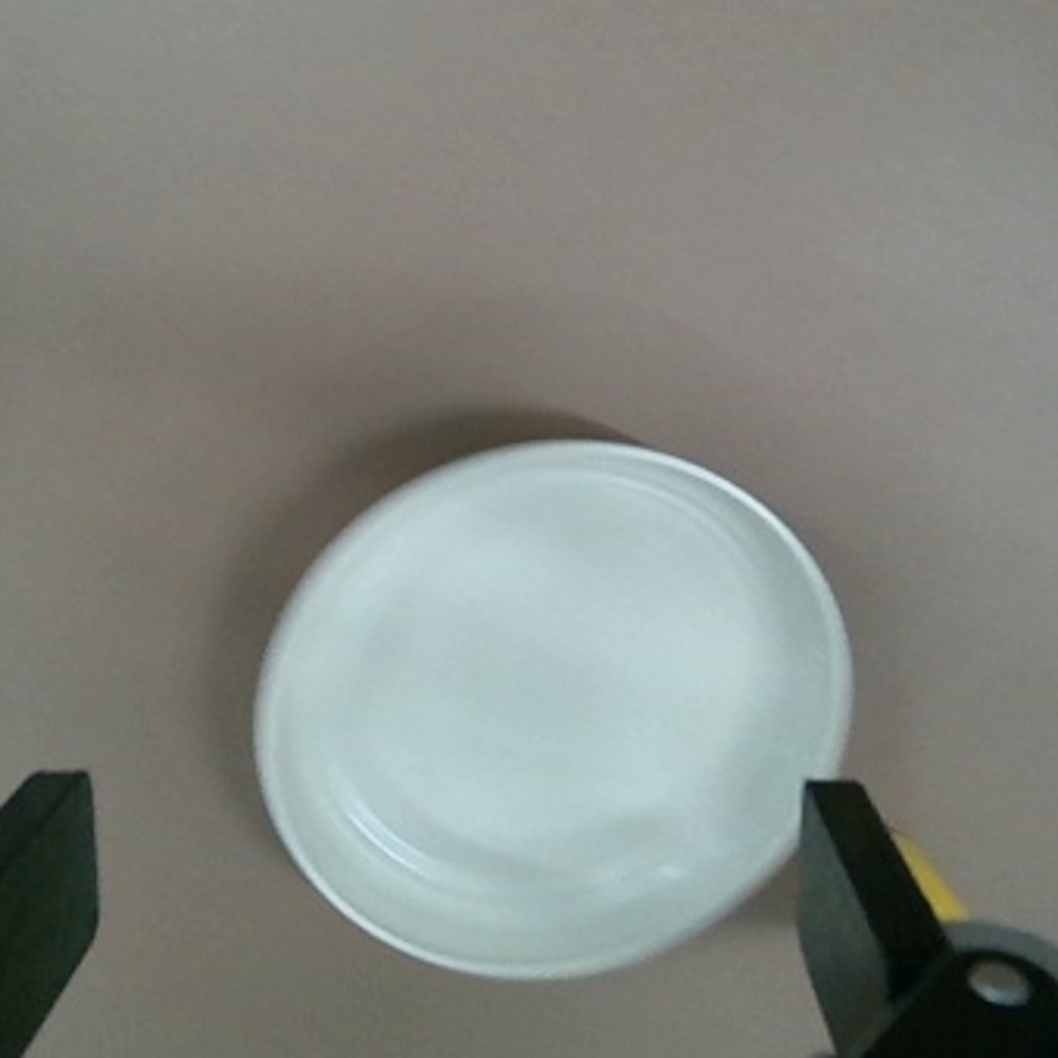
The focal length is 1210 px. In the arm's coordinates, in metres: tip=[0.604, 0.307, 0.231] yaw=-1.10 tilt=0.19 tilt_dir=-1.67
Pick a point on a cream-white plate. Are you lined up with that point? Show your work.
Cream-white plate: pixel (550, 691)
Going straight down, the gripper lands at: (380, 400)
Offset right in the image ≈ 0.055 m
Offset up in the image ≈ -0.108 m
Image right, in the arm's axes = (cos(yaw), sin(yaw)) = (cos(-1.10), sin(-1.10)) = (0.454, -0.891)
Image up, in the arm's axes = (-sin(yaw), cos(yaw)) = (0.891, 0.454)
Move = offset right * image right + offset up * image up = 0.055 * (0.454, -0.891) + (-0.108) * (0.891, 0.454) = (-0.071, -0.098) m
Goal = tip + move = (0.604, 0.307) + (-0.071, -0.098) = (0.533, 0.209) m
Length of the move = sqrt((-0.071)^2 + (-0.098)^2) = 0.121 m
Lined up (within 0.02 m)? 0.121 >= 0.02, so no
